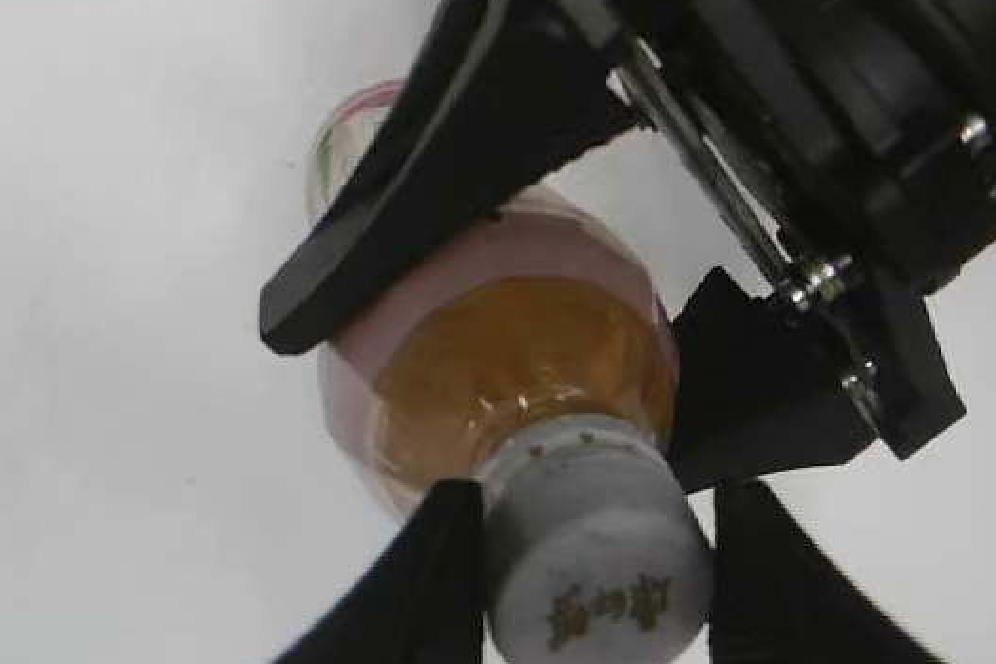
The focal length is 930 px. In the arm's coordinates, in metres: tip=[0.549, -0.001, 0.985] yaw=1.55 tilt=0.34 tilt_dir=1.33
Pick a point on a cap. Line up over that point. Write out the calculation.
Cap: at (597, 586)
Spot straight below the gripper: (601, 558)
Offset right in the picture ≈ -0.003 m
Offset up in the picture ≈ 0.004 m
Picture right, in the arm's axes = (cos(yaw), sin(yaw)) = (cos(1.55), sin(1.55)) = (0.021, 1.000)
Picture up, in the arm's axes = (-sin(yaw), cos(yaw)) = (-1.000, 0.021)
Move = offset right × picture right + offset up × picture up = -0.003 × (0.021, 1.000) + 0.004 × (-1.000, 0.021) = (-0.004, -0.003) m
New position = tip + move = (0.549, -0.001) + (-0.004, -0.003) = (0.545, -0.004) m
Length of the move = √((-0.004)² + (-0.003)²) = 0.005 m
Lined up to begin with (within 0.02 m)? 0.005 < 0.02, so yes
